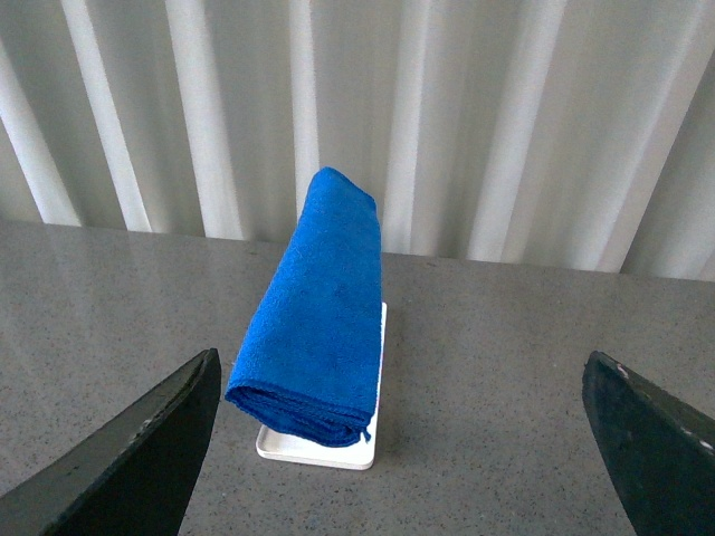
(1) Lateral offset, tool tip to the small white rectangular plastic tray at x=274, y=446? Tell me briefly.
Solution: 85 mm left.
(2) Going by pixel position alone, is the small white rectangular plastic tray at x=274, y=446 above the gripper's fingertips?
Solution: No.
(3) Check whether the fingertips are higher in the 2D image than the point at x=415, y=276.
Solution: No.
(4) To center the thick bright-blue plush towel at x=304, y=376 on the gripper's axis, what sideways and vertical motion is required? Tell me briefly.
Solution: Just 43 mm left and 134 mm down.
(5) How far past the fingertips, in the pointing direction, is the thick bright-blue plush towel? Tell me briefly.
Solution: 142 mm.
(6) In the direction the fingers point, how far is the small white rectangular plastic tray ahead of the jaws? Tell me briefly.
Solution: The small white rectangular plastic tray: 199 mm.
